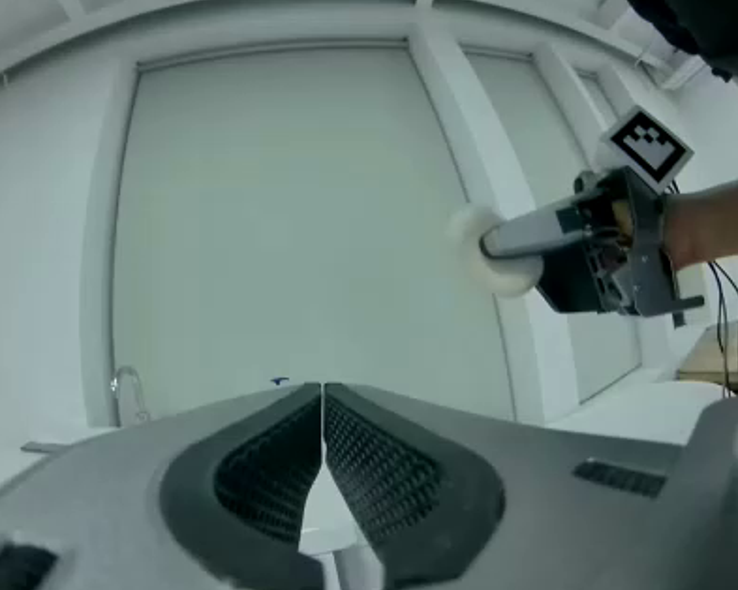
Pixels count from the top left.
- the spot at pixel <538, 51> vs the spot at pixel <121, 335> closest: spot at pixel <121, 335>
- the spot at pixel <286, 324> vs the spot at pixel <389, 222> closest: spot at pixel <286, 324>
- the spot at pixel <160, 401> vs the spot at pixel <239, 138> closest: spot at pixel <160, 401>
- the spot at pixel <538, 51> ↔ the spot at pixel <160, 401> distance (millimeters): 3090
- 3D dist the spot at pixel <286, 324> to the spot at pixel <83, 363> (millimeters): 769
